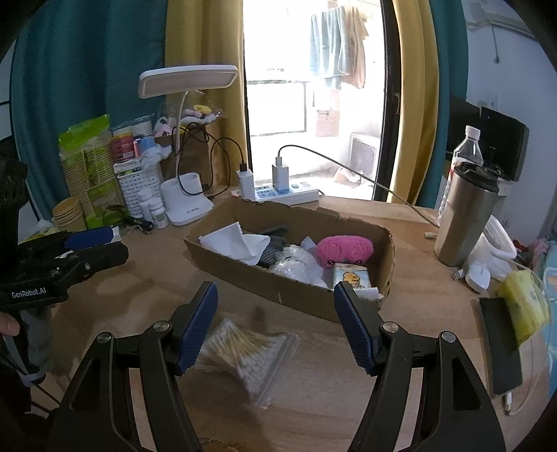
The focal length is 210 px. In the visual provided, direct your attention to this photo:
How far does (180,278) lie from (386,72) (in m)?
1.26

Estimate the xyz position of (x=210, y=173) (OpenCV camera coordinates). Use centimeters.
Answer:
(-16.0, -13.3, 50.3)

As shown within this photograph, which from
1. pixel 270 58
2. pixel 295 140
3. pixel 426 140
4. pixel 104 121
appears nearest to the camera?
pixel 104 121

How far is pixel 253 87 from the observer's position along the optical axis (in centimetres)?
176.6

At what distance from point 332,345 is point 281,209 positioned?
0.682 feet

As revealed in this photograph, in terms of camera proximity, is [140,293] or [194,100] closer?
[140,293]

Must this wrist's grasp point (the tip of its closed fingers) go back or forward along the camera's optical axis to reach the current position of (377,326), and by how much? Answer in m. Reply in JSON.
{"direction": "back", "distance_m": 0.054}

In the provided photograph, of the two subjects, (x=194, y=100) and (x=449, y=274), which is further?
(x=194, y=100)

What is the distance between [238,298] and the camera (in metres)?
0.27

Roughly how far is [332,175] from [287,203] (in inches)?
79.68

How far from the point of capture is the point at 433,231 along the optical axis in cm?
35.9

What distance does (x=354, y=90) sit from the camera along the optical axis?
4.286ft

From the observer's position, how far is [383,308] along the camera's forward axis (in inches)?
9.35

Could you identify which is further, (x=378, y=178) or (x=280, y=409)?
(x=378, y=178)

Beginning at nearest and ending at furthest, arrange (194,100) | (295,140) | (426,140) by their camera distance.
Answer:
(194,100)
(426,140)
(295,140)

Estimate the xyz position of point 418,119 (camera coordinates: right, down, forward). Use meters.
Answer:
(0.607, -0.457, 0.670)

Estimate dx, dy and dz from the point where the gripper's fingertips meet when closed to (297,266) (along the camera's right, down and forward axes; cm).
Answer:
(2.5, 0.8, 11.3)

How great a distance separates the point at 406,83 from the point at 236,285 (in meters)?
0.96

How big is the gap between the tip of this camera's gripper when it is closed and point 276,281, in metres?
0.09

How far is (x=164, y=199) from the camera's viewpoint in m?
0.42

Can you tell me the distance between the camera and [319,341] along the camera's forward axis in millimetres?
213

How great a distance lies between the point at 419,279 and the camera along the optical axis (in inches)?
10.46

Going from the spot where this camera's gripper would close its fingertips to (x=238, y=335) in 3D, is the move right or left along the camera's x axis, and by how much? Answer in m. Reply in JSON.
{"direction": "left", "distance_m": 0.039}

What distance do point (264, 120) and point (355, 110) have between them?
0.90 metres

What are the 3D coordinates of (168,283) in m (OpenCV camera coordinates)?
(-0.162, 0.086, 0.289)

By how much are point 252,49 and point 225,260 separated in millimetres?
2003

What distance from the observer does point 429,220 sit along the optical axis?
1.249 ft
